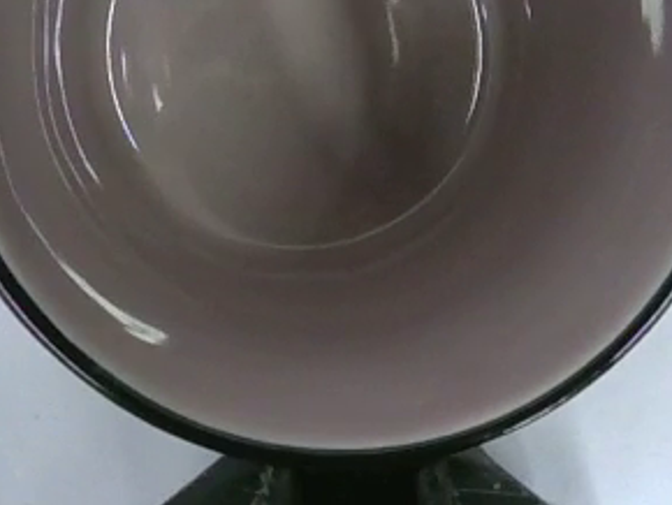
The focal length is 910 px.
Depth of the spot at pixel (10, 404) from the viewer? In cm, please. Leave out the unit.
18.5
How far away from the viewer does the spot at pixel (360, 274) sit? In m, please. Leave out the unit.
0.136
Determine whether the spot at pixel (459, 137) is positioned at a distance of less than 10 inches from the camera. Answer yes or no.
yes
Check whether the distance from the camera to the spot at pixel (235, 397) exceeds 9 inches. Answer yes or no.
no
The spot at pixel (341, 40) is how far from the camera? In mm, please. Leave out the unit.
143
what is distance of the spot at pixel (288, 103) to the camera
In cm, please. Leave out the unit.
14.3
